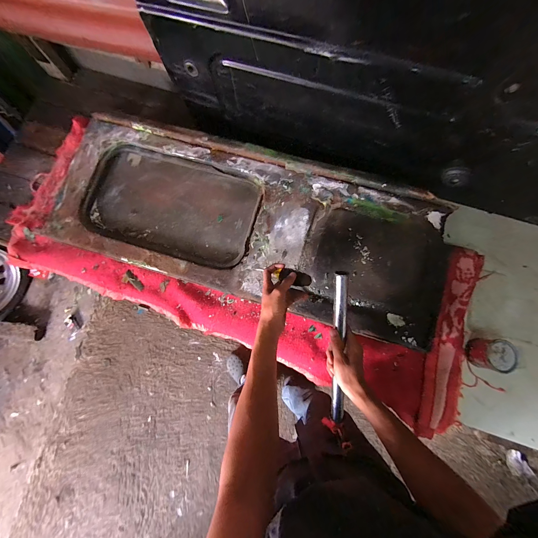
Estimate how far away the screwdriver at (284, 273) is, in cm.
56.3
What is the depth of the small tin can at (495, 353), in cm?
60.6
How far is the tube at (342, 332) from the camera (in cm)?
50.5
